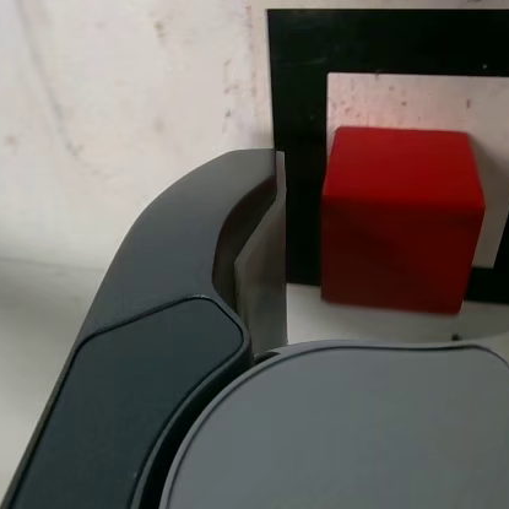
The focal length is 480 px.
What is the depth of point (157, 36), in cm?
14.8
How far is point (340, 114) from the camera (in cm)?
15.2
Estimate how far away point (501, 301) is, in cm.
18.3
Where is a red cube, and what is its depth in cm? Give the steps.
Position in the image: (402, 218)
Edges: (321, 213), (480, 225)
Size in the image = √((480 - 321)² + (225 - 213)²) = 159 px
Actual size ≈ 4.0 cm
Depth = focal length · actual size / size in the image = 480 · 4.0 / 159 = 12.1 cm
